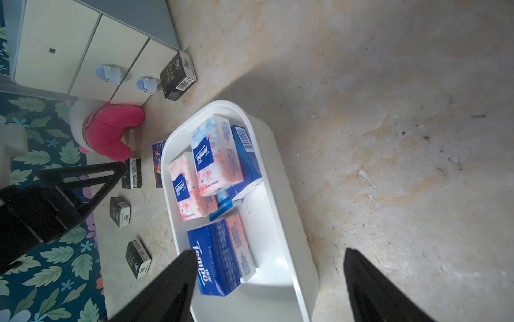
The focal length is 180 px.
> gripper has to go left to reach the white shallow plastic tray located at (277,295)?
[A] No [B] Yes
A
> Vertical offset of the white shallow plastic tray w.r.t. gripper axis, gripper frame.
[A] up: 0.158 m [B] down: 0.158 m
B
> what's the forward distance to the white shallow plastic tray from the fingertips along the gripper's pointing direction
[A] 0.167 m [B] 0.107 m [C] 0.068 m [D] 0.262 m
C
